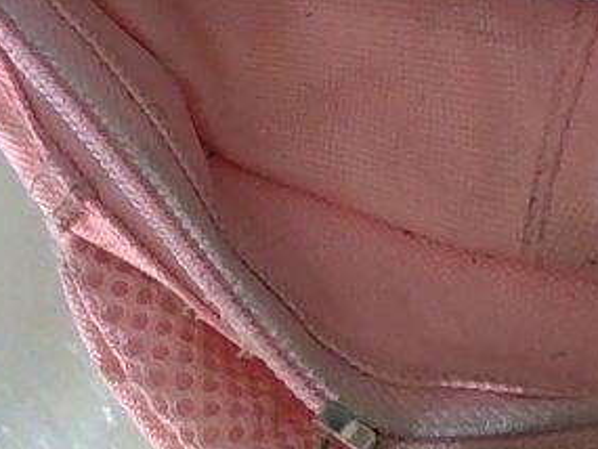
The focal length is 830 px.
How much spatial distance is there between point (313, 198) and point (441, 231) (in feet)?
0.07

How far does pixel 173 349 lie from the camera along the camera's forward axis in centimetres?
11.8

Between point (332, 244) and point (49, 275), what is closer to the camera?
point (332, 244)

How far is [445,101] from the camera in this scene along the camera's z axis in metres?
0.11

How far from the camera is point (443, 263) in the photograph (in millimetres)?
110

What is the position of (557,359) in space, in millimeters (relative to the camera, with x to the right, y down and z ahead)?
(32, 17, 100)

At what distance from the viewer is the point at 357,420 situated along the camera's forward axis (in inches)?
3.96

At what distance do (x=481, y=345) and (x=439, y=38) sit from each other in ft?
0.13

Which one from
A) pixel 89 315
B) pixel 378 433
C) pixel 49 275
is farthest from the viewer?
pixel 49 275

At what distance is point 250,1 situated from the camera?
0.395ft

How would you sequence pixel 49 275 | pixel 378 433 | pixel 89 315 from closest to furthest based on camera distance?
pixel 378 433
pixel 89 315
pixel 49 275

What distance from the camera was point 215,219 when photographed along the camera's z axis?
0.11m

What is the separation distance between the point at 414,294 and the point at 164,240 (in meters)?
0.03

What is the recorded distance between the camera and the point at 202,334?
0.12 m

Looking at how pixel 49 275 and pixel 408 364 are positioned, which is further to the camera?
pixel 49 275

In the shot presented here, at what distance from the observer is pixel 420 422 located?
0.325 ft

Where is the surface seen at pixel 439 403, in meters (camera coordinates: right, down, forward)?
(0.017, 0.022, 0.099)

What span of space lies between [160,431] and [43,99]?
0.163 ft

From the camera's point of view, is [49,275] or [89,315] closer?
[89,315]

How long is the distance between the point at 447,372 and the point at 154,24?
6.5 centimetres

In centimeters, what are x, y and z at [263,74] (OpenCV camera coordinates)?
(-0.5, -2.2, 12.1)

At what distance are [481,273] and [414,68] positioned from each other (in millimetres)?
29

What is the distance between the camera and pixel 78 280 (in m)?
0.12
